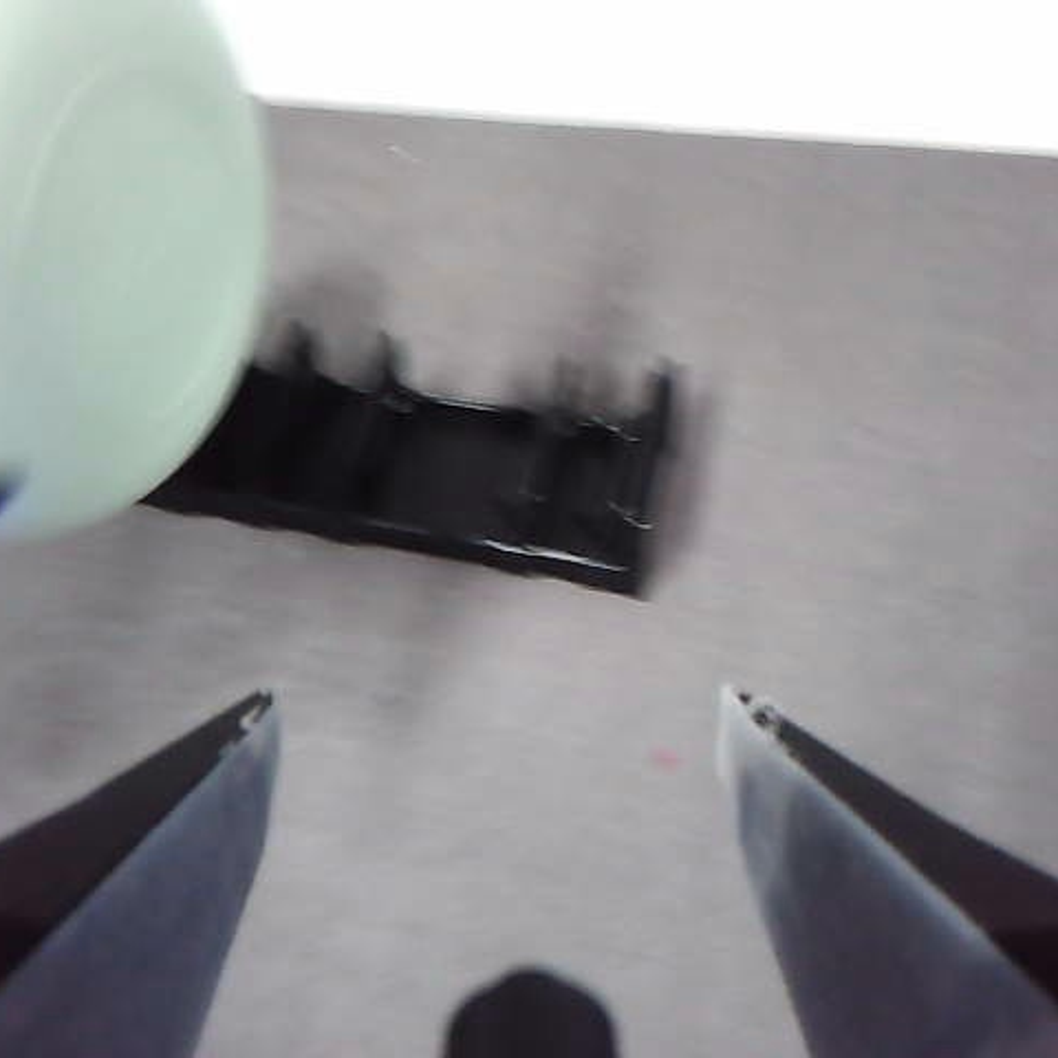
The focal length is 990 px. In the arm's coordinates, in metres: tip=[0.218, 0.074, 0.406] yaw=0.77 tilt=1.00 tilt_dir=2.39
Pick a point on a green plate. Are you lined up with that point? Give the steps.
Green plate: at (27, 245)
Spot straight below the gripper: below the image
Offset right in the image ≈ -0.140 m
Offset up in the image ≈ 0.167 m
Image right, in the arm's axes = (cos(yaw), sin(yaw)) = (cos(0.77), sin(0.77)) = (0.718, 0.696)
Image up, in the arm's axes = (-sin(yaw), cos(yaw)) = (-0.696, 0.718)
Move = offset right × image right + offset up × image up = -0.140 × (0.718, 0.696) + 0.167 × (-0.696, 0.718) = (-0.217, 0.022) m
Goal = tip + move = (0.218, 0.074) + (-0.217, 0.022) = (0.001, 0.096) m
Distance to move = √((-0.217)² + 0.022²) = 0.218 m
Lined up (within 0.02 m)? 0.218 ≥ 0.02, so no
